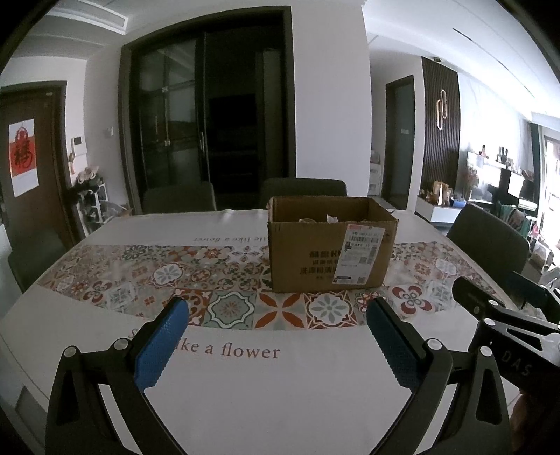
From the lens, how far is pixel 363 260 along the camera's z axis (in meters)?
0.379

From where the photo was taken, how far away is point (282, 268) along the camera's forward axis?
38.7 centimetres

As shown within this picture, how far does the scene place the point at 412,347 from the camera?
64mm

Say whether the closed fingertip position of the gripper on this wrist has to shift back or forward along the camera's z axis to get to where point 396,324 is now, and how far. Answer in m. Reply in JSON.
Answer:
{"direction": "back", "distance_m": 0.052}

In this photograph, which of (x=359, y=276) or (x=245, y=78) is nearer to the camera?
(x=359, y=276)

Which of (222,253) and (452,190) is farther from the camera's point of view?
(452,190)

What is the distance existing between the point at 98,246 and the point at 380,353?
36.05 inches

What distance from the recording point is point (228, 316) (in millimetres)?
362

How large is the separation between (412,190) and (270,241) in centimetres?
292.5

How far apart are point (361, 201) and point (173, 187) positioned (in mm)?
803

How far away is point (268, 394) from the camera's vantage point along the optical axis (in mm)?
231

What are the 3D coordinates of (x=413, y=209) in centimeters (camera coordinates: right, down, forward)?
(186.8, -39.2, 253.2)

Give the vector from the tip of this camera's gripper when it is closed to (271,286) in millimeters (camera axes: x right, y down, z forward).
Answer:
(-12, 66, 308)

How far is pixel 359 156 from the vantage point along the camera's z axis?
59.67 inches

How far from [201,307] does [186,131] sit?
5.518 feet

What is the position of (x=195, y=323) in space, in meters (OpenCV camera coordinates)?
(-0.146, 0.152, 0.343)

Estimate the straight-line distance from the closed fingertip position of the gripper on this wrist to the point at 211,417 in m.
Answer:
0.219

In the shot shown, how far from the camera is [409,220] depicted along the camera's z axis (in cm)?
74.0

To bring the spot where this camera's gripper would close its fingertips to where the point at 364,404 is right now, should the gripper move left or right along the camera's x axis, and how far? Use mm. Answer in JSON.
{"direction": "right", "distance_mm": 115}

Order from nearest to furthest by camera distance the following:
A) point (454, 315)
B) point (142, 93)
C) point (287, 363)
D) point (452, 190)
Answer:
point (287, 363) → point (454, 315) → point (142, 93) → point (452, 190)

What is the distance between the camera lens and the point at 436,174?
2214mm

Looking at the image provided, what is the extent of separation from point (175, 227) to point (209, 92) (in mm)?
1362

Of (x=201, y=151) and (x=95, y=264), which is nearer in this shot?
(x=95, y=264)

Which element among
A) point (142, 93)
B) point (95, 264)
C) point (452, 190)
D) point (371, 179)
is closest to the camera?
point (95, 264)

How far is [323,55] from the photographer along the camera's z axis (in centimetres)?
114.8

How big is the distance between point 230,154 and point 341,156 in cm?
90.4

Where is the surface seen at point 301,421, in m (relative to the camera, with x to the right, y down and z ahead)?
(0.029, 0.225, 0.193)
